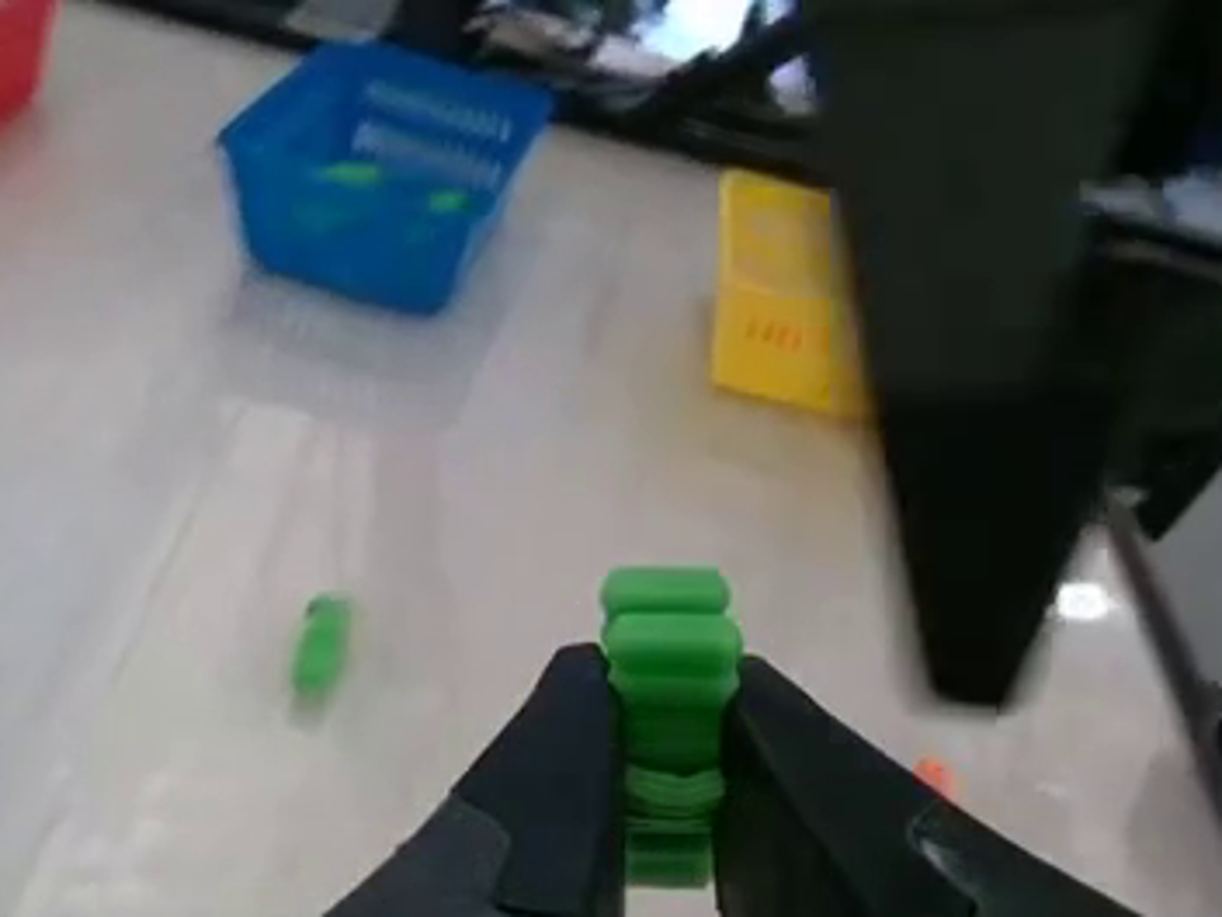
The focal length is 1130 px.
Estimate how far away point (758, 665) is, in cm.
10.5
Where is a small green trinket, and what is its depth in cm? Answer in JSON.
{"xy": [664, 717], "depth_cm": 10.1}
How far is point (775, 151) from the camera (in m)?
0.70
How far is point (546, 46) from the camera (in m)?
0.72
